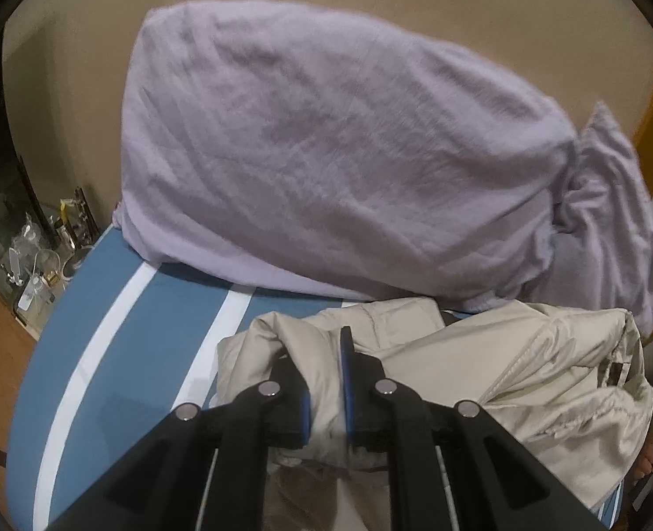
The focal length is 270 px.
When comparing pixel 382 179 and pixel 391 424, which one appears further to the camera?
pixel 382 179

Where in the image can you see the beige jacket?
[481, 369]

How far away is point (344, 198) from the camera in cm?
24.3

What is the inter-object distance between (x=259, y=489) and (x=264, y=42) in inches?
11.23

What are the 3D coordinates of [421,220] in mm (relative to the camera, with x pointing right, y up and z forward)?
(94, 45, 254)

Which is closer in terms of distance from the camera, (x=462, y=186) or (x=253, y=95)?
(x=253, y=95)

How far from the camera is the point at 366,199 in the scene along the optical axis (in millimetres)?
244

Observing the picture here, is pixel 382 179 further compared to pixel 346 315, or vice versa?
pixel 346 315

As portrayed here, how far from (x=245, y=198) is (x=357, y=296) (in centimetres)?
17.6

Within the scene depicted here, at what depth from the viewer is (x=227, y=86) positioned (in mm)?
198

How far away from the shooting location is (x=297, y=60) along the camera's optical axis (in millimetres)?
182

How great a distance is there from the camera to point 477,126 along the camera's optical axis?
19.8 centimetres

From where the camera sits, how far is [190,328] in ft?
0.889

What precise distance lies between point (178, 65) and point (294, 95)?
0.144 meters

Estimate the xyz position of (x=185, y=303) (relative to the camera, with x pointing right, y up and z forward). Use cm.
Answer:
(-16.8, -4.5, 28.7)

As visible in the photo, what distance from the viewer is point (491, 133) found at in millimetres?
199

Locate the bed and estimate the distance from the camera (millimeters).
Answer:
(151, 334), 253 millimeters

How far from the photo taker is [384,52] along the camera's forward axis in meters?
0.175

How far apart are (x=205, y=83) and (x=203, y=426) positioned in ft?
0.896
